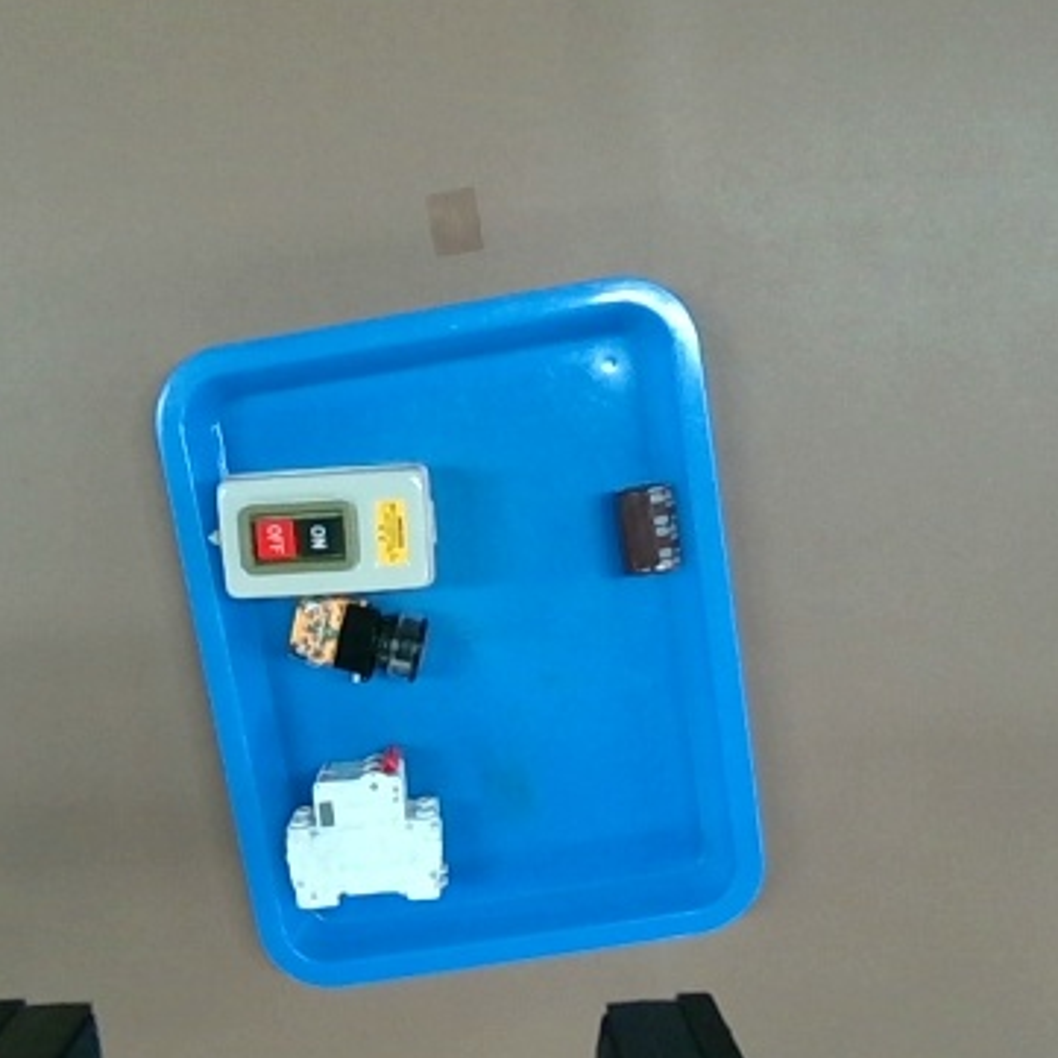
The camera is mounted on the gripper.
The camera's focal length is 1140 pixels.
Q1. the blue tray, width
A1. 0.262 meters

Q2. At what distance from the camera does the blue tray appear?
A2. 0.599 meters

